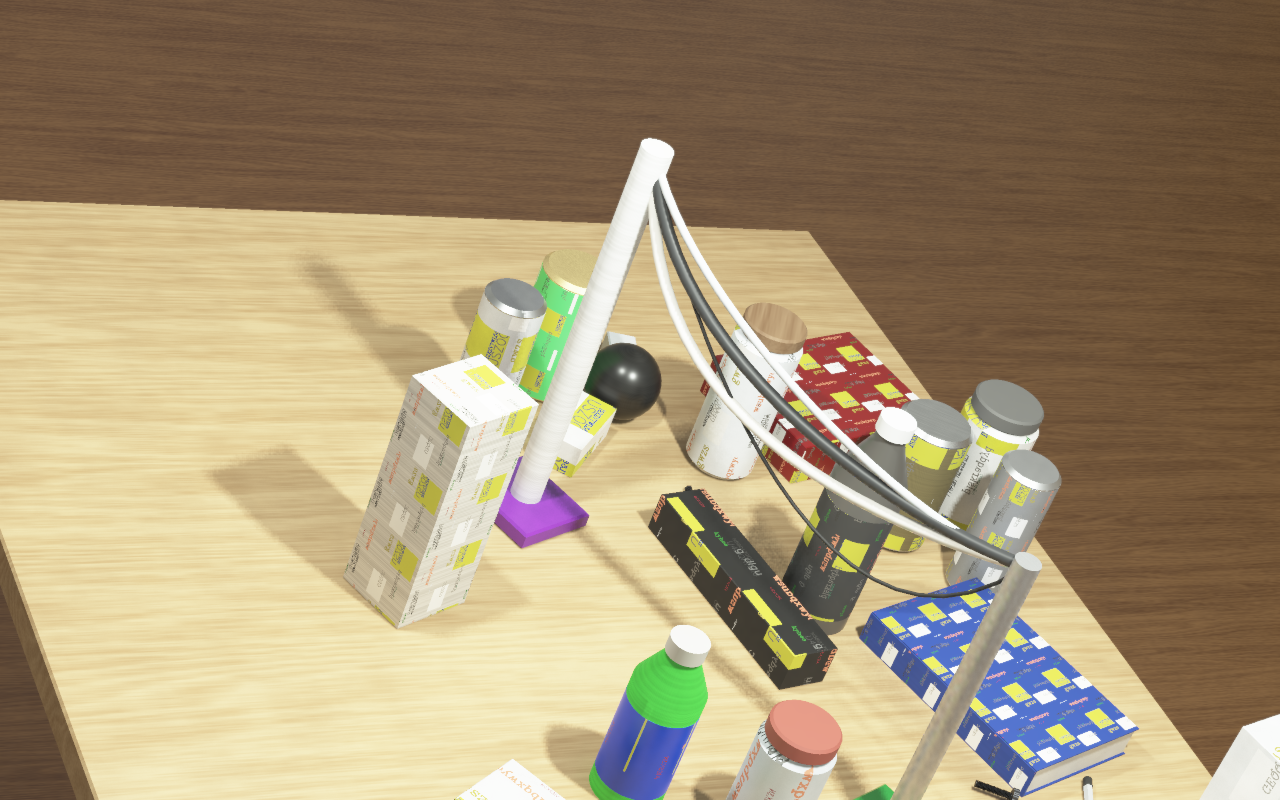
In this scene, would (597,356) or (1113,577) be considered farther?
(1113,577)

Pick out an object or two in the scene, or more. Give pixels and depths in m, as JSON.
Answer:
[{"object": "box", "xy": [742, 588], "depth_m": 2.248}, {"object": "bottle", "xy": [654, 720], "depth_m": 1.997}]

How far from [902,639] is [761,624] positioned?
126 millimetres

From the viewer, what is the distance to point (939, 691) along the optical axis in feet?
7.391

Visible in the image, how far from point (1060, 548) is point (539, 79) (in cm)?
118.1

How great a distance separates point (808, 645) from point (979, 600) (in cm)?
20.7

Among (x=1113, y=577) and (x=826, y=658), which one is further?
(x=1113, y=577)

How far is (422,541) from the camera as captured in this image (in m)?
2.086

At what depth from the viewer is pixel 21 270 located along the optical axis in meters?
2.343

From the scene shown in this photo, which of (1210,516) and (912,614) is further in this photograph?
(1210,516)

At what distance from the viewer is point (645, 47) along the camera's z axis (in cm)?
466.4

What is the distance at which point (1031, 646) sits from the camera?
2326 millimetres

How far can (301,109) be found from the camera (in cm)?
414.4

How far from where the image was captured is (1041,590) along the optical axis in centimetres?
244.9

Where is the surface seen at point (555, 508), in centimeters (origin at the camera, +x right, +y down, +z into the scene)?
(-6.8, 8.8, 229.1)

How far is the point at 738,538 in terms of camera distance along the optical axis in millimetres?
2301

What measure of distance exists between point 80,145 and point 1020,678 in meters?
2.001

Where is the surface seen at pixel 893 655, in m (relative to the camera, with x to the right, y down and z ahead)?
(0.204, 0.206, 2.283)
